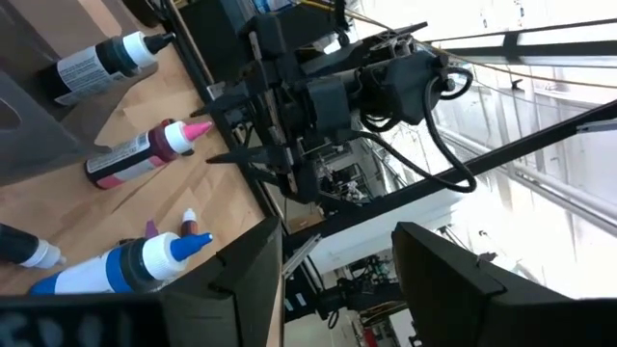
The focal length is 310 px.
For the slowest grab of the blue-capped bottle at (133, 268), should the gripper parked at the right or left edge of the picture be used? Answer: right
Rotating the image by a full turn, which half holds the pink-tipped bottle at (152, 149), right or left? Answer: left
After turning the picture upside down, would the blue-capped bottle at (133, 268) end up nearer the bottom edge than the pink-tipped bottle at (152, 149)? Answer: no
With only the camera's flash as light, would the pink-tipped bottle at (152, 149) receive more flash light than the blue-capped bottle at (133, 268)? Answer: no
